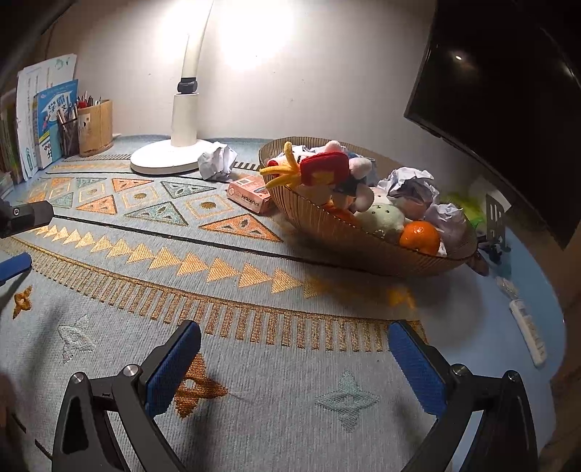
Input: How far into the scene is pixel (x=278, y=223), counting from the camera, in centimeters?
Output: 25 cm
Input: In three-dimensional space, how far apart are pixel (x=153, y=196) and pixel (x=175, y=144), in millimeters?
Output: 162 mm
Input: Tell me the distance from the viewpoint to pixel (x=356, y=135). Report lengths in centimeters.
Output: 39 cm
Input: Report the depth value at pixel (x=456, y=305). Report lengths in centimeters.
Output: 22 cm
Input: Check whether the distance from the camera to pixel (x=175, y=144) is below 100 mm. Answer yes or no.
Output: no
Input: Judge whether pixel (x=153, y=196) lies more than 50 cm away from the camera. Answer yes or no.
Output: no
